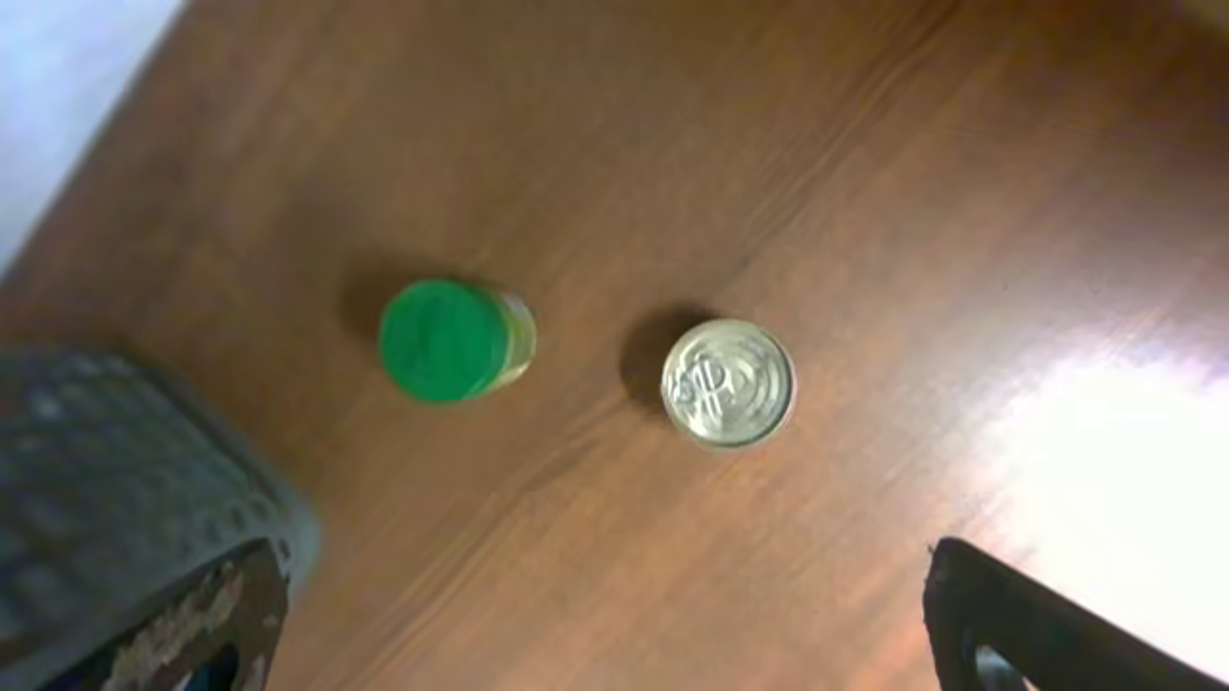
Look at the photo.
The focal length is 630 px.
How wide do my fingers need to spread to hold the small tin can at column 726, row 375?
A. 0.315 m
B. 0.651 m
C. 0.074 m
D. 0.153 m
C
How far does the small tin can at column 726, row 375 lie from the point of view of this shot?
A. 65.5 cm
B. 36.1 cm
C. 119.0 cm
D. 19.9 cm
B
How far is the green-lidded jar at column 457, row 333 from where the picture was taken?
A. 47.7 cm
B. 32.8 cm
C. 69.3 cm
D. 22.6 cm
B
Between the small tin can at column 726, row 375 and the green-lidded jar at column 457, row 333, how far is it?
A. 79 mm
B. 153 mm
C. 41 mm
B
